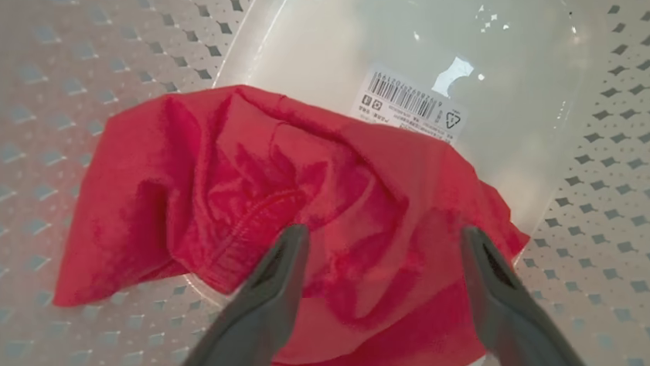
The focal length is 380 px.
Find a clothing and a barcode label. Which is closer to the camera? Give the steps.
Clothing: at (282, 176), depth ≈ 14.6 cm
Barcode label: at (413, 106), depth ≈ 21.6 cm
Compare the depths: 14.6 < 21.6
Closer: clothing
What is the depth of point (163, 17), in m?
0.134
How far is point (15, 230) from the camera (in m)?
0.110
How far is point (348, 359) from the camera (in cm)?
14.9
